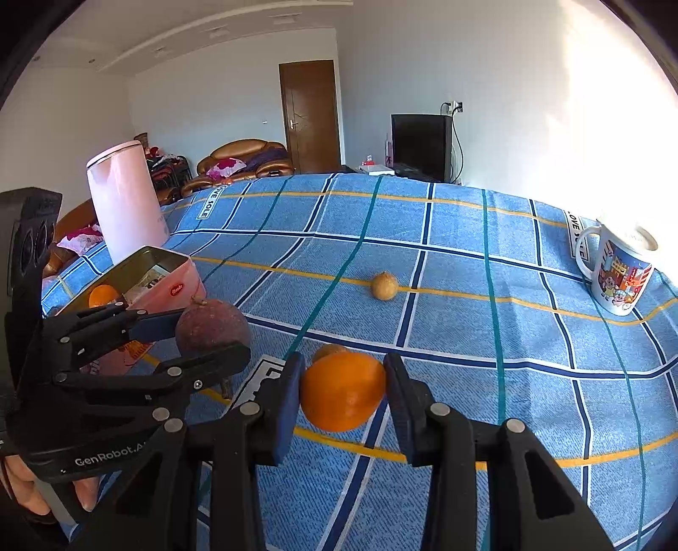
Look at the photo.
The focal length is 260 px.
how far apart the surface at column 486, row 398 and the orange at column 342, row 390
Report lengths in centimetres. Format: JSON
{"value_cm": 11}
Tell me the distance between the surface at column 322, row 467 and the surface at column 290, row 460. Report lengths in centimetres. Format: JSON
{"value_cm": 2}
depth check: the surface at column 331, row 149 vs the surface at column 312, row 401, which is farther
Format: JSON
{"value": "surface at column 331, row 149"}
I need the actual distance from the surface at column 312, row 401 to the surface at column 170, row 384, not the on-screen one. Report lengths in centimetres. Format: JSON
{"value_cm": 6}
